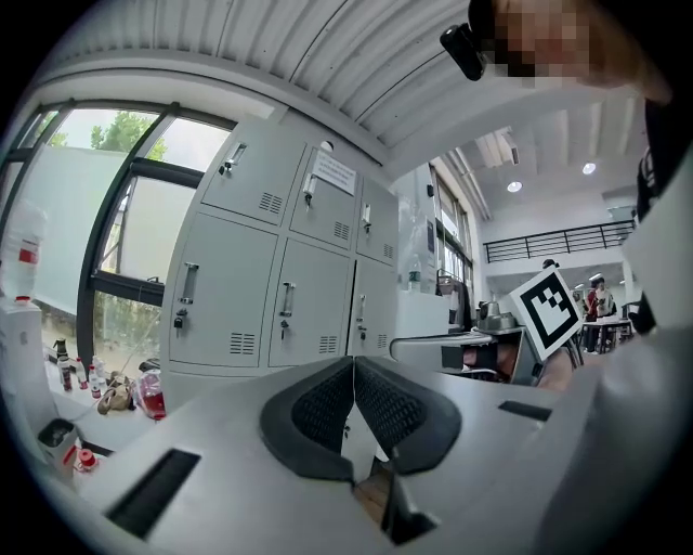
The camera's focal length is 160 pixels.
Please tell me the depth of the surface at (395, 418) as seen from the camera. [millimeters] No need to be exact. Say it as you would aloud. sixty-two millimetres
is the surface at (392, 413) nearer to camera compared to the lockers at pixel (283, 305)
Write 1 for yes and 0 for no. 1
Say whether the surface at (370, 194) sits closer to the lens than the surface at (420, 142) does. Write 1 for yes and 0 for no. 1
